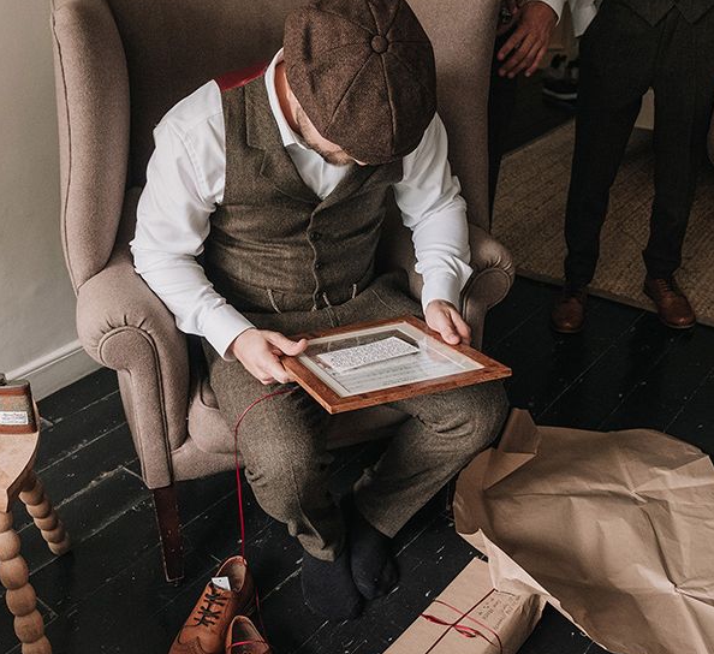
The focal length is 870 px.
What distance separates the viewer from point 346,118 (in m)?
1.16

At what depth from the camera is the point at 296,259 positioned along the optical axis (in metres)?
1.45

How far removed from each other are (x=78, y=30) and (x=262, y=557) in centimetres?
96

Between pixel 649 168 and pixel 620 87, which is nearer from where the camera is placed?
pixel 620 87

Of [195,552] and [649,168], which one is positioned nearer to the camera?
[195,552]

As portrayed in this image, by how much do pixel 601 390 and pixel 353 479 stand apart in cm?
69

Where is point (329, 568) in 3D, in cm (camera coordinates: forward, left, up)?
(147, 5, -41)

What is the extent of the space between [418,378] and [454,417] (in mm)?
195

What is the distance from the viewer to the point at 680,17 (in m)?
1.98

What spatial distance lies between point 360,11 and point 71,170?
0.56 meters

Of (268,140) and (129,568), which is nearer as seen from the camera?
(268,140)

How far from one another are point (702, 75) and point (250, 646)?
1630mm

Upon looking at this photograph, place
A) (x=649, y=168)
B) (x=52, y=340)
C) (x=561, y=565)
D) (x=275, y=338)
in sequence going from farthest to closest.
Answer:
(x=649, y=168) → (x=52, y=340) → (x=561, y=565) → (x=275, y=338)

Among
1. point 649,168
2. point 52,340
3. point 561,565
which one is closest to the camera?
point 561,565

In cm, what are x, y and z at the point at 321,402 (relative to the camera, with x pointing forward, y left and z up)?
(117, 5, -10)

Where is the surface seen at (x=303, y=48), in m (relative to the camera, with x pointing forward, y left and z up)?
(1.16, 0.07, 0.37)

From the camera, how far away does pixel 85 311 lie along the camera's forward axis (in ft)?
4.32

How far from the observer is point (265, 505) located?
137 cm

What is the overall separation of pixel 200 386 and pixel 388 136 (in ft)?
1.75

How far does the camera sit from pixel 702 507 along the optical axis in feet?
5.56

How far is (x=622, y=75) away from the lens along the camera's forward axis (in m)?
2.05

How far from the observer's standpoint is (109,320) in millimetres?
1290

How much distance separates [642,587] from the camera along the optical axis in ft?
4.95
